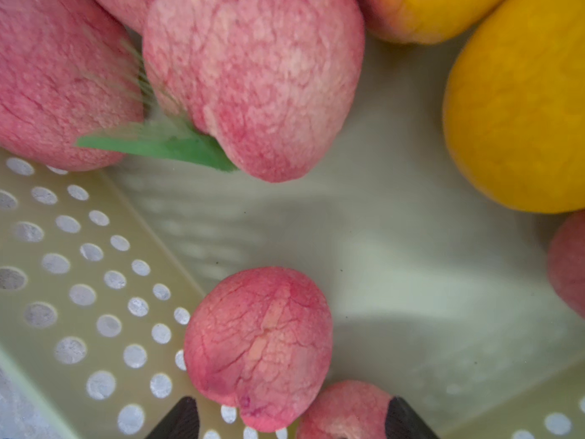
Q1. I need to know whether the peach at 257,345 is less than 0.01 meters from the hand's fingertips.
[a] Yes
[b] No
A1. [b] No

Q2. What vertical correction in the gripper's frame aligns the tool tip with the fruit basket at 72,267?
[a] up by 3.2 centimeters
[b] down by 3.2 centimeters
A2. [a] up by 3.2 centimeters

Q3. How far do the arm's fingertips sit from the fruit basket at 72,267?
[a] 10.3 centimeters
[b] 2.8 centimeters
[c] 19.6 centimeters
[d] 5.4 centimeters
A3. [a] 10.3 centimeters

